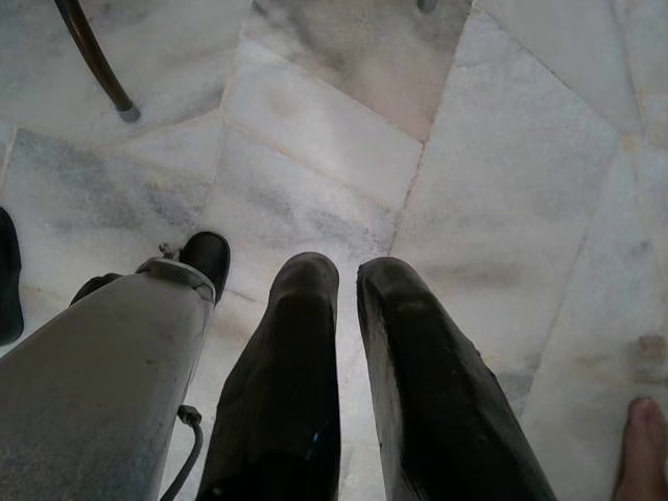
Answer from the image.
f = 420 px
Prompt: Quick one: depth of point (377, 190) in cm? Spell it out.
Response: sixty-six centimetres

Prompt: depth of the pale marble floor at (501, 189)
(Unit: cm) Spell it out.
Response: sixty-nine centimetres

Prompt: Of point (31, 188) and point (503, 241), which one is farther from the camera?
Response: point (503, 241)

Prompt: what depth is point (241, 142) at
(Unit: cm) Spell it out.
Response: sixty-two centimetres

